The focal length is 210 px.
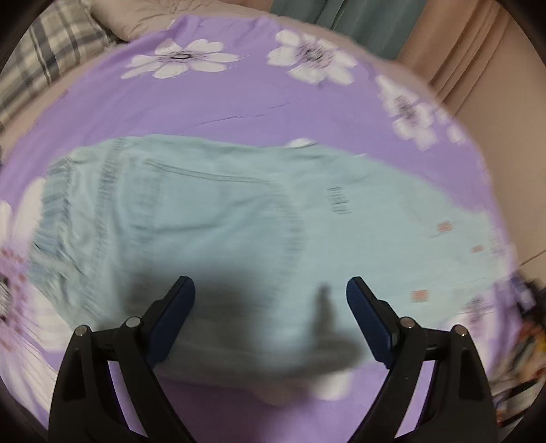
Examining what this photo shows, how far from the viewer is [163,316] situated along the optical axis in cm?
7.2

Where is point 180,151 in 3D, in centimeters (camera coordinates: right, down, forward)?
(-8.2, -6.2, 16.2)

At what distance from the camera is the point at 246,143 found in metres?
0.196

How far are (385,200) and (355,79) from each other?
37.1 cm

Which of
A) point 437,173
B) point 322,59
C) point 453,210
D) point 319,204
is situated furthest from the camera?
point 322,59

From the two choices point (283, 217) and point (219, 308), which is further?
point (283, 217)

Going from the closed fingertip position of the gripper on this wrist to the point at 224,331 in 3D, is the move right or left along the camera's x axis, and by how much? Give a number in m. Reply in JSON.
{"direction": "left", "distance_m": 0.028}

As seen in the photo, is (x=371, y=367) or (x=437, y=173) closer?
(x=371, y=367)

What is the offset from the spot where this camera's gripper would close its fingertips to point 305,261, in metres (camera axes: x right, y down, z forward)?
(0.023, -0.007, 0.015)

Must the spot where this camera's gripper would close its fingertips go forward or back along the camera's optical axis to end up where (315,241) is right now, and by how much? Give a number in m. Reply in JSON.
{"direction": "forward", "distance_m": 0.026}

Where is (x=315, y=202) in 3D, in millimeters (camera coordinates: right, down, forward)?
(36, -17, 178)

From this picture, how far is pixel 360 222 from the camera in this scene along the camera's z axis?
17.8cm

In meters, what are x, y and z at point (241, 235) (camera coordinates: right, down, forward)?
(-0.022, 0.009, 0.143)

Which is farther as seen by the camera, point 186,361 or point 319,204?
point 319,204

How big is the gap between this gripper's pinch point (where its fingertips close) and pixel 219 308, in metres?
0.040

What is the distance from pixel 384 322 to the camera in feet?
0.230

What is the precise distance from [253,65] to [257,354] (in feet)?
1.493

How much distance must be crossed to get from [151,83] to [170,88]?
43 mm

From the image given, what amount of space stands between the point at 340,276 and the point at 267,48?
0.513 m

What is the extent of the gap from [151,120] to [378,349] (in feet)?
0.873

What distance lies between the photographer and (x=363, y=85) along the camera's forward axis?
0.380 m

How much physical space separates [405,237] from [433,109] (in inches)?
23.28

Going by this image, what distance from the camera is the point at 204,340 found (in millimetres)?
100

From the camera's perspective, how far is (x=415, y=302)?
151 mm

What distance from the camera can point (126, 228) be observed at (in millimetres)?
117

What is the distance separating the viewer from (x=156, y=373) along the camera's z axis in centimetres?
7.9

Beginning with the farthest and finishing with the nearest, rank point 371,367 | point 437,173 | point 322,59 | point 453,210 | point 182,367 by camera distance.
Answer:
point 322,59 → point 437,173 → point 453,210 → point 371,367 → point 182,367
